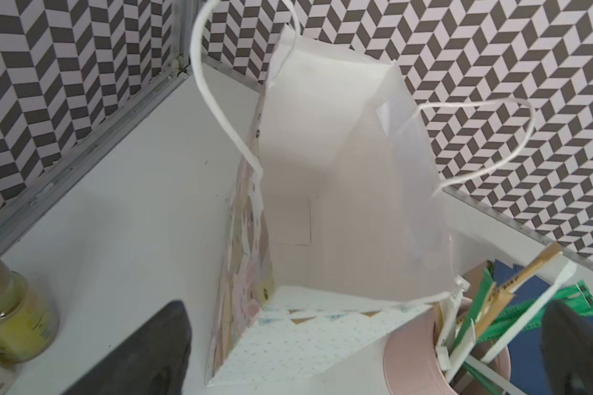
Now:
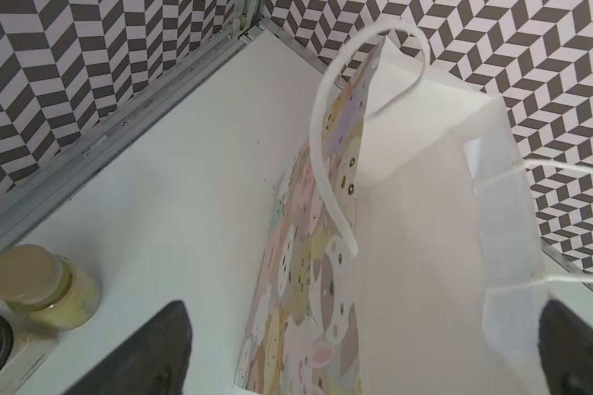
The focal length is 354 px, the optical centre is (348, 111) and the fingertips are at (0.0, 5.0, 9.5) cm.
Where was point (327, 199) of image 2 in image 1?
[240, 148]
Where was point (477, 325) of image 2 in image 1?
[402, 244]
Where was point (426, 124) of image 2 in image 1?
[347, 104]
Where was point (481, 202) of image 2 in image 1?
[395, 150]
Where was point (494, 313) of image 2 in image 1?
[412, 232]
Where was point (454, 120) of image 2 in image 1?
[368, 94]
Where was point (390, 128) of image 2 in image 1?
[316, 112]
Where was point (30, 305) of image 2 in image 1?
out of view
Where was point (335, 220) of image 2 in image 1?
[249, 160]
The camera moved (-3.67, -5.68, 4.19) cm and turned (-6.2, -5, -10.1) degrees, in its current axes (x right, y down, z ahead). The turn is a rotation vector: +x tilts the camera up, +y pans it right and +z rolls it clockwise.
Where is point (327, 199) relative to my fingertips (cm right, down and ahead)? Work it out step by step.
Same point in image 1: (240, 148)
Lens distortion: small
Corrected for the turn = (240, 148) rotated by (6.2, 5, 10.1) degrees = (272, 93)
Parallax in y = 93 − 199 = -106 px
Pixels from centre = 93 − 111 = -18 px
Depth = (focal length × move down − pixels from centre × move ahead) / parallax = (354 × (-5.68) − (-18) × 4.19) / (-106) = (-2010.72 − (-75.42)) / (-106) = -1935.3 / (-106) = 18.3 cm
Right of the camera ≈ -1.1 cm
Down from the camera ≈ 4.2 cm
From the fingertips = (right, down, depth) − fingertips = (-1.1, 4.2, 18.3) − (0.0, 5.0, 9.5) = (-1.1, -0.8, 8.8) cm
Between the fingers? no
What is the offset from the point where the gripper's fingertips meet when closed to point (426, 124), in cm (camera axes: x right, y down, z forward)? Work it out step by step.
Same point in image 1: (347, 104)
Lens distortion: small
Corrected for the turn = (347, 104) rotated by (6.2, 5, 10.1) degrees = (383, 68)
Parallax in y = 68 − 124 = -56 px
Pixels from centre = 68 − 111 = -43 px
Depth = (focal length × move down − pixels from centre × move ahead) / parallax = (354 × (-5.68) − (-43) × 4.19) / (-56) = (-2010.72 − (-180.17)) / (-56) = -1830.55 / (-56) = 32.7 cm
Right of the camera = (x − centre x) × depth / focal length = (426 − 348) × 32.7 / 354 = 7.2 cm
Down from the camera = (y − centre y) × depth / focal length = (124 − 111) × 32.7 / 354 = 1.2 cm
From the fingertips = (right, down, depth) − fingertips = (7.2, 1.2, 32.7) − (0.0, 5.0, 9.5) = (7.2, -3.8, 23.2) cm
Between the fingers? no
